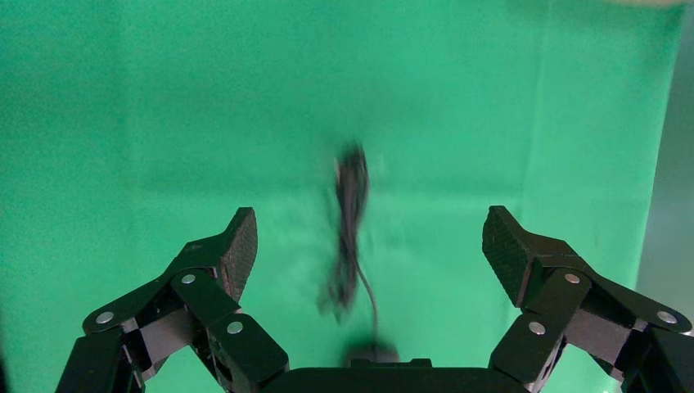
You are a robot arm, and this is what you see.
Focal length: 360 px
further back: the spot at column 181, row 316 or the spot at column 88, row 50: The spot at column 88, row 50
farther from lens, the spot at column 154, row 33 or the spot at column 525, row 336: The spot at column 154, row 33
depth at the spot at column 245, row 363: 7.1 centimetres
the spot at column 74, row 80 camera range: 22.0 centimetres
camera-to-spot at column 247, row 58 distance: 24.1 centimetres
